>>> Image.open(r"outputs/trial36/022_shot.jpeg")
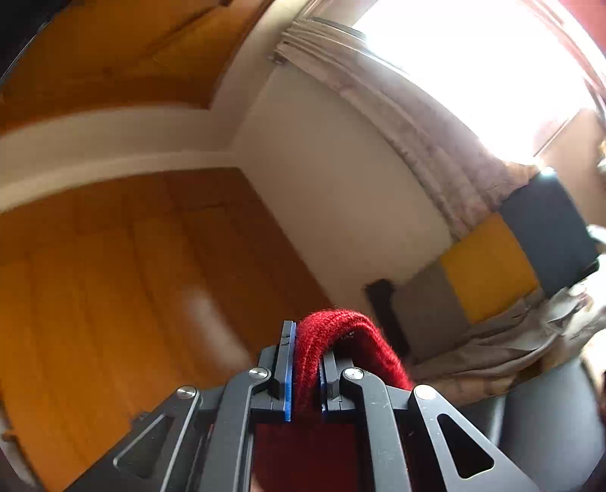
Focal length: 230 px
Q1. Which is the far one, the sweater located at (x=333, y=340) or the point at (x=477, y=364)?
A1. the point at (x=477, y=364)

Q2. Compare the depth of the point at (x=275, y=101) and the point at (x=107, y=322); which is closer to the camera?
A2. the point at (x=107, y=322)

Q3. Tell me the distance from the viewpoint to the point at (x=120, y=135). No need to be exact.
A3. 1150 millimeters

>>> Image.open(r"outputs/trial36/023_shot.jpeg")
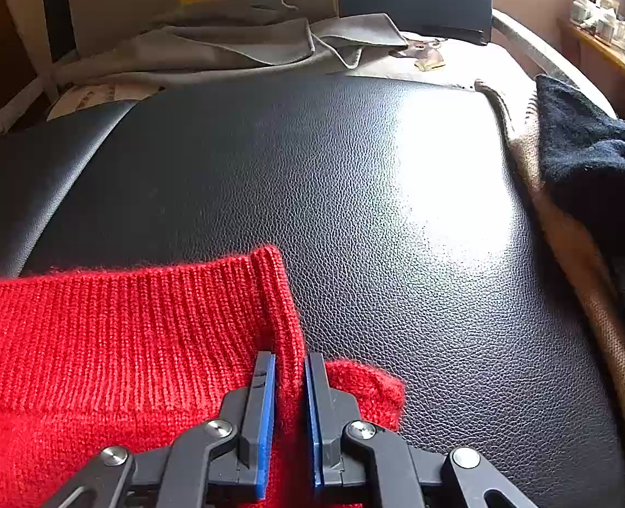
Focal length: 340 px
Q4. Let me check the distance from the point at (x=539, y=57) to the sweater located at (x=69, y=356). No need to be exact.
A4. 780 millimeters

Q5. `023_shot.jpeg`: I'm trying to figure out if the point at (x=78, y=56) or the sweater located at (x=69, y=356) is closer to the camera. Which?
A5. the sweater located at (x=69, y=356)

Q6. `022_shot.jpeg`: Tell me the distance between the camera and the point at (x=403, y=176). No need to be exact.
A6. 1166 millimeters

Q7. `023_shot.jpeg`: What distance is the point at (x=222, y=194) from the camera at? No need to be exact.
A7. 207 millimeters

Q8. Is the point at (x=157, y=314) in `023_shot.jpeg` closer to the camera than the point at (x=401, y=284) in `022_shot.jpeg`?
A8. yes

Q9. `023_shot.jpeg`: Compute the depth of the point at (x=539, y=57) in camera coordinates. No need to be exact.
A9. 465 millimeters

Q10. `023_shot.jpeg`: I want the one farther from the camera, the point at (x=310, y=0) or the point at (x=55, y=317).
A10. the point at (x=310, y=0)

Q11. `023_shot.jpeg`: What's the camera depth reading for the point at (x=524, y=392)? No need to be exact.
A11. 121 millimeters

